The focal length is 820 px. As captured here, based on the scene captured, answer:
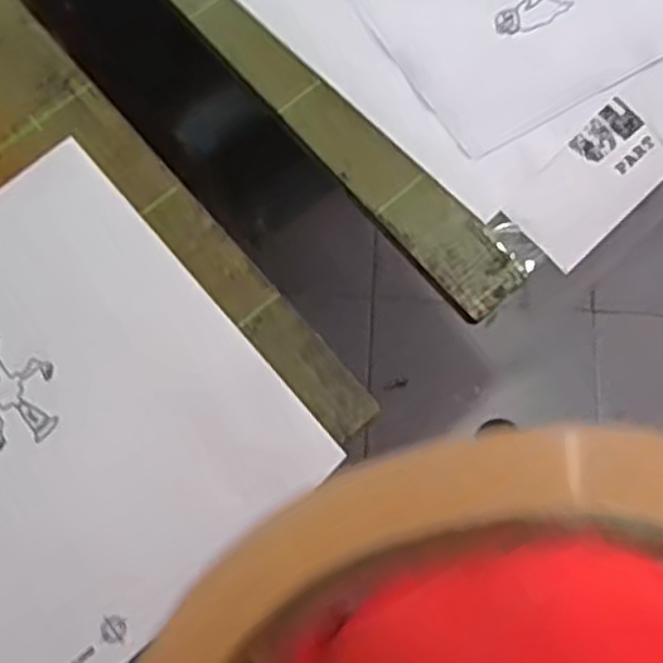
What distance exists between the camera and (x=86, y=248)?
54.5cm

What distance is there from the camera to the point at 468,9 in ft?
1.916

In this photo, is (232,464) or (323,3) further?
(323,3)

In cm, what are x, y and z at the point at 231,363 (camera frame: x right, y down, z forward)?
(-6.3, 1.8, 52.7)

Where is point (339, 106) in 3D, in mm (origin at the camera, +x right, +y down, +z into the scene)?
(6, -160, 565)

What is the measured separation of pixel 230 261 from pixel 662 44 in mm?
351

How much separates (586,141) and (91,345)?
0.363m

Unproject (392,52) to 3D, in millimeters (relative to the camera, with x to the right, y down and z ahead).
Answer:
(44, -203, 576)

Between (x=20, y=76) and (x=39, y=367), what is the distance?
0.677ft

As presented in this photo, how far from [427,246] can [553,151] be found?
11.6 cm

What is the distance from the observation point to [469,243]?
0.542 meters

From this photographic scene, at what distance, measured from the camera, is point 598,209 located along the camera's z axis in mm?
551

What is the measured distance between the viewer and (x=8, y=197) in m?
0.548

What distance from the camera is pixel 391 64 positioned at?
1.880 ft

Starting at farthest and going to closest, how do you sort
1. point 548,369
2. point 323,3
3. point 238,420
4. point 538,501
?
point 548,369, point 323,3, point 238,420, point 538,501

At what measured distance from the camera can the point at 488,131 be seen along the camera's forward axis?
1.842 feet

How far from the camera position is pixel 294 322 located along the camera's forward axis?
0.527 metres

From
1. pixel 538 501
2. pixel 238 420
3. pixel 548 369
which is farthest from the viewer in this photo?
pixel 548 369

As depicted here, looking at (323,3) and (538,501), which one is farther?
(323,3)

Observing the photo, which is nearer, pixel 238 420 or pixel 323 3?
pixel 238 420

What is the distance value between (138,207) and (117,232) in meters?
0.021

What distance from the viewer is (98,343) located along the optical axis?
534 mm

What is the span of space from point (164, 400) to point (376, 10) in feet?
1.030
